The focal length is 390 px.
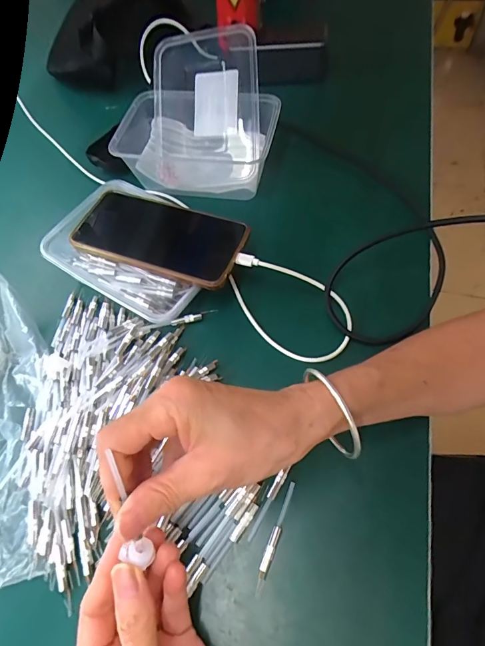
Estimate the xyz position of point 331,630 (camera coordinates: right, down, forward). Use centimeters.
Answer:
(5.7, 19.6, 25.0)

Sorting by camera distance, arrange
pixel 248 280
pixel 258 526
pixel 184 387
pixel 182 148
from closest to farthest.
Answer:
pixel 184 387
pixel 258 526
pixel 248 280
pixel 182 148

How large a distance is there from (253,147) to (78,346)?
30.3 centimetres

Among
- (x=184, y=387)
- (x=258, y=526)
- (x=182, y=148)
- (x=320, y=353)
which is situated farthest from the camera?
(x=182, y=148)

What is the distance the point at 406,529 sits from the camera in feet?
0.906

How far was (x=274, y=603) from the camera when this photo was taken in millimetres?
255

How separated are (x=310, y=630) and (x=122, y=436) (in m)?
0.179

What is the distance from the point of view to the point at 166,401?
20.7 cm

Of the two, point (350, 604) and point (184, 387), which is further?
point (350, 604)

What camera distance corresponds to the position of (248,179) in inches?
17.78

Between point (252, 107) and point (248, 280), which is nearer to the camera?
point (248, 280)

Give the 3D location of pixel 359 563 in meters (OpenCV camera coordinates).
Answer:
(0.080, 0.164, 0.268)

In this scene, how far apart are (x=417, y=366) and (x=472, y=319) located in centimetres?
7.6

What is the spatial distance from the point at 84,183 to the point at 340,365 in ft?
1.270

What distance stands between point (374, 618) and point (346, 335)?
0.655ft

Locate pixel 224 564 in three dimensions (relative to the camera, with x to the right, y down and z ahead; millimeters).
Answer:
(-13, 165, 268)

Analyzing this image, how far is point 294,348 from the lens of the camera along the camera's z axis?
0.343 metres

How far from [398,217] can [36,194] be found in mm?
454

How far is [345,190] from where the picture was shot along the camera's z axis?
17.61 inches

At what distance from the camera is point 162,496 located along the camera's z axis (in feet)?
0.678

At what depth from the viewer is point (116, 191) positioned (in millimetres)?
411

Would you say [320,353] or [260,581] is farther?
[320,353]

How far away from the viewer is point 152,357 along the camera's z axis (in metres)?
0.340
